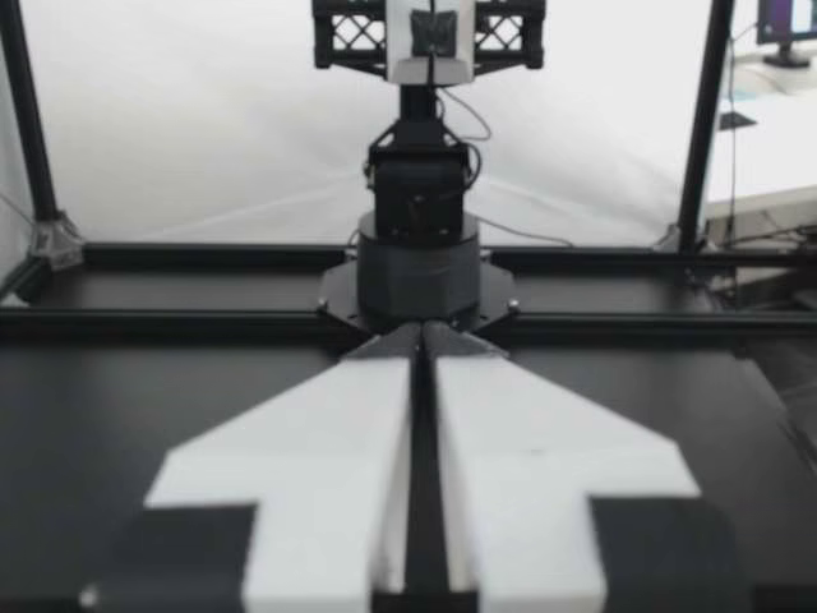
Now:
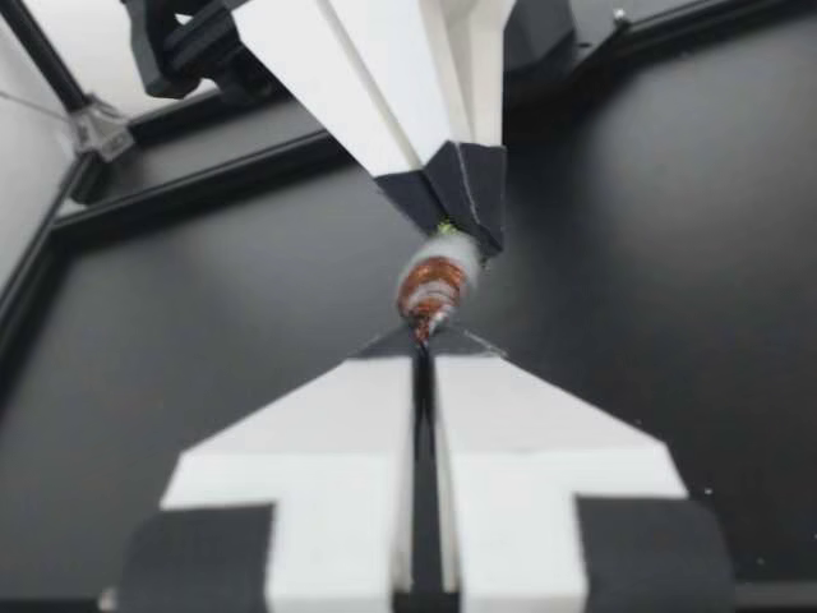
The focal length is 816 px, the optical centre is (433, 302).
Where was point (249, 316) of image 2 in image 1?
[159, 446]
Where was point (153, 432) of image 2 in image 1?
[49, 519]
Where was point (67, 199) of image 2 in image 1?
[11, 294]
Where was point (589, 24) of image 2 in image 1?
[489, 306]
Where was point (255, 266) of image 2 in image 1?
[173, 406]
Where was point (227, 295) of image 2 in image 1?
[143, 423]
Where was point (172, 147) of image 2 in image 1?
[118, 279]
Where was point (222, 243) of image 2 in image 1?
[147, 377]
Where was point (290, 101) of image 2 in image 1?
[234, 278]
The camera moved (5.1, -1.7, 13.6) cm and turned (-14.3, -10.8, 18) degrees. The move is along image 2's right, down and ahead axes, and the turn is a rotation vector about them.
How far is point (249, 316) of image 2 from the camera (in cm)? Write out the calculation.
In image 1: (159, 446)
Lens distortion: small
With the camera's turn undone = (159, 446) rotated by (14.3, 10.8, -18) degrees = (347, 291)
Parallax in x = 347 - 249 = 98 px
Pixels from centre = 347 - 433 = -86 px
Depth = (focal length × move right - pixels from centre × move ahead) / parallax = (816 × 5.1 - (-86) × 13.6) / 98 = (4161.6 - (-1169.6)) / 98 = 5331.2 / 98 = 54.4 cm
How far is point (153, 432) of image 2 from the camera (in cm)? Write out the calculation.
In image 1: (49, 519)
Lens distortion: small
With the camera's turn undone = (49, 519) rotated by (14.3, 10.8, -18) degrees = (280, 380)
Parallax in x = 280 - 153 = 127 px
Pixels from centre = 280 - 433 = -153 px
Depth = (focal length × move right - pixels from centre × move ahead) / parallax = (816 × 5.1 - (-153) × 13.6) / 127 = (4161.6 - (-2080.8)) / 127 = 6242.4 / 127 = 49.2 cm
